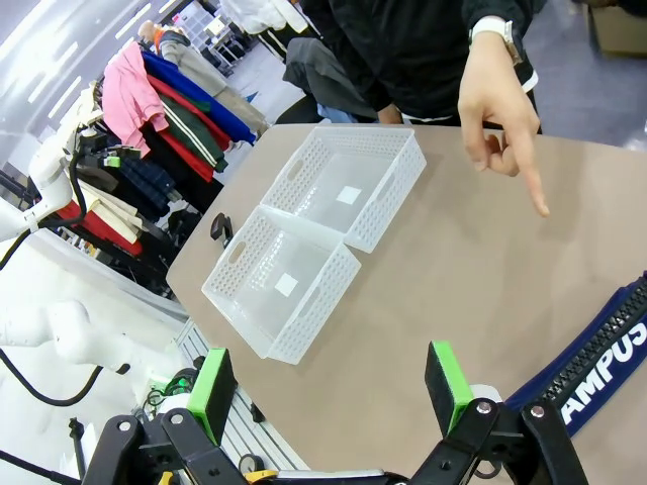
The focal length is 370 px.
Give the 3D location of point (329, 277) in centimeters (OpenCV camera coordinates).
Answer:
(0.8, 4.1, 54.1)

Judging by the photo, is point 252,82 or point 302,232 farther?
point 252,82

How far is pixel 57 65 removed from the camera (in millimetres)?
3570

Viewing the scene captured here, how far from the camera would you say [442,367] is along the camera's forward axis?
0.117 metres

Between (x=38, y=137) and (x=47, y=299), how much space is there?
4.219 metres

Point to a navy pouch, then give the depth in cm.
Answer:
(596,353), 23.3 cm

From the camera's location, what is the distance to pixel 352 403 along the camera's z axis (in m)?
0.465

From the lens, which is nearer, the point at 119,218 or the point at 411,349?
the point at 411,349

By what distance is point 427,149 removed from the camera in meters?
0.632

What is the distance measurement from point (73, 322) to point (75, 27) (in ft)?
15.354

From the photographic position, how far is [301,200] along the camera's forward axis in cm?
78.1

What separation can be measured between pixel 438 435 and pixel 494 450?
33.3 cm

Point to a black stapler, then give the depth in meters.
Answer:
(219, 226), 0.894 meters

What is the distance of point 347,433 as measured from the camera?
44.4 centimetres

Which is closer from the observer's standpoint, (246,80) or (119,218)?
(119,218)

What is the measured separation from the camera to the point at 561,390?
0.240 m

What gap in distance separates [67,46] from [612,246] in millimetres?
5541

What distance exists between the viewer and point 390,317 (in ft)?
1.651

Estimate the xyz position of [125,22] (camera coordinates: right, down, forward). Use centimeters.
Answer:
(-271.7, -311.8, 383.1)
